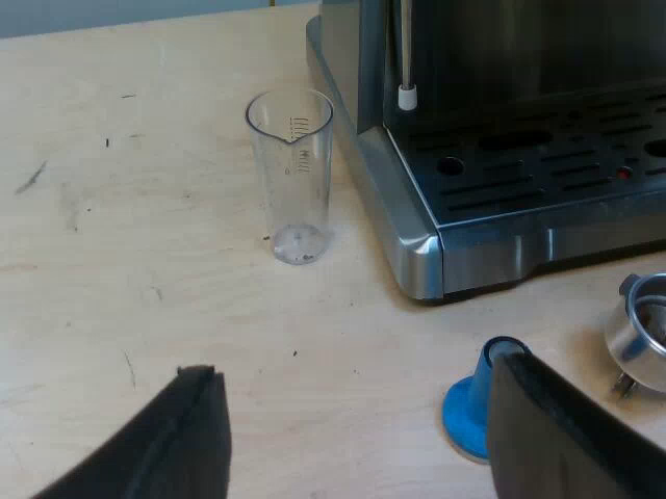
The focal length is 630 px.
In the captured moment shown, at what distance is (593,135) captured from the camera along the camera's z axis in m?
0.451

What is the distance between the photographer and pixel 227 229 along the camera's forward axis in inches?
18.37

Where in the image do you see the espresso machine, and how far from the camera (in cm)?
(489, 224), 39.2 cm

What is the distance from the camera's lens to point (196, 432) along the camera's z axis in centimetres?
9.7

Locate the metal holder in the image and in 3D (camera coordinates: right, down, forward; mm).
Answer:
(642, 331), at (155, 34, 327)

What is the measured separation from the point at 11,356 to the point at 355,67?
0.952ft

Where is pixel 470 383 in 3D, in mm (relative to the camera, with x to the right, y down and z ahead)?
(76, 69, 372)

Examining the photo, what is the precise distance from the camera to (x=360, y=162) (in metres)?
0.452

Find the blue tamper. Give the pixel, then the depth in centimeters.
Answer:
(468, 400), 35.0 centimeters

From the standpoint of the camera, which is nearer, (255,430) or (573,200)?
(255,430)

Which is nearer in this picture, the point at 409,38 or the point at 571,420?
the point at 571,420

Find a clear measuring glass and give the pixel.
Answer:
(291, 178)

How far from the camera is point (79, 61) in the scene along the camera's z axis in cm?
62.1

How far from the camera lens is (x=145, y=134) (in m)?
0.543

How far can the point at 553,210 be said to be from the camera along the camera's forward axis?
1.315 ft

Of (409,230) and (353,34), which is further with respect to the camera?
(353,34)

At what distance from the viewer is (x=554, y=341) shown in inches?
15.74

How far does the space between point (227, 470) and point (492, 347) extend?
22.0 cm

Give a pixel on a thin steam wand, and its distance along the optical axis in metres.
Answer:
(404, 51), 0.406 metres

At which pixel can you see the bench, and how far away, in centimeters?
[114,271], 43.8 centimeters

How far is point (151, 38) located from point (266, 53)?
0.403 feet

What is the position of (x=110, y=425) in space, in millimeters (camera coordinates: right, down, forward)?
(-131, 91, 361)

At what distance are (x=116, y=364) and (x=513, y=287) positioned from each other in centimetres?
26.2
